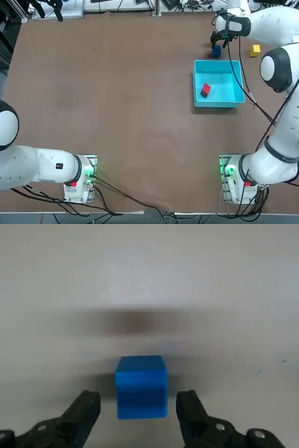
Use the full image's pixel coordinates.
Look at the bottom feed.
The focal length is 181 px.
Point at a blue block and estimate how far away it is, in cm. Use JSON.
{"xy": [141, 385], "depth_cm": 16.5}
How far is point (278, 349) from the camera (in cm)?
21.8
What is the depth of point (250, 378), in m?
0.222
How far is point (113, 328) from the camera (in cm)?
20.2
